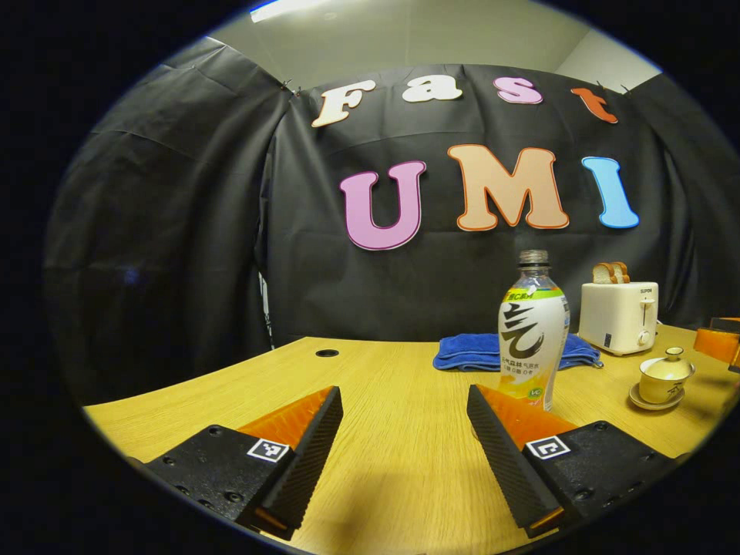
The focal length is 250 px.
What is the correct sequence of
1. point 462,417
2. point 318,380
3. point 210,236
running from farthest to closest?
point 210,236
point 318,380
point 462,417

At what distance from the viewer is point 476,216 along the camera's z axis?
0.623 metres

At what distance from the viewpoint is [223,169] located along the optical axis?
2.039 ft

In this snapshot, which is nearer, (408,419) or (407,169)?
(408,419)

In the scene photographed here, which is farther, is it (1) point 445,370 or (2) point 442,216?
(2) point 442,216

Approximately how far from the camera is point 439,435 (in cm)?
20.1

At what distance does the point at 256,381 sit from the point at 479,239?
2.158 feet

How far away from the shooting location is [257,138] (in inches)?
27.81

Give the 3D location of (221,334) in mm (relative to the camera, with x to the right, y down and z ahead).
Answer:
(-450, 186, 625)

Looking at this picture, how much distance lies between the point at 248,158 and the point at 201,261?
0.424 m

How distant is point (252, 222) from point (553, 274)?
94.5cm

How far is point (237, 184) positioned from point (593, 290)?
1.054 meters

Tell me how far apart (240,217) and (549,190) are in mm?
965

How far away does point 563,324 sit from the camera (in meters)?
0.146

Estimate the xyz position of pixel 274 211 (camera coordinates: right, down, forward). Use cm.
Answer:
(-31.8, -24.2, 74.5)

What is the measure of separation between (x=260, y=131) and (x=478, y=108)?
2.601ft

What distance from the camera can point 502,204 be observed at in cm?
60.2

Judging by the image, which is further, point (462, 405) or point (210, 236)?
point (210, 236)

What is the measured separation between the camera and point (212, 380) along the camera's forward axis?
0.346m

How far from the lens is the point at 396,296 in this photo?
698 millimetres

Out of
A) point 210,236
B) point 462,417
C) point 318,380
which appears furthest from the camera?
point 210,236

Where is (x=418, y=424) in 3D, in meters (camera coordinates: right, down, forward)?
(0.049, 0.191, 0.232)

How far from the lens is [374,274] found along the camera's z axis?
0.718 meters
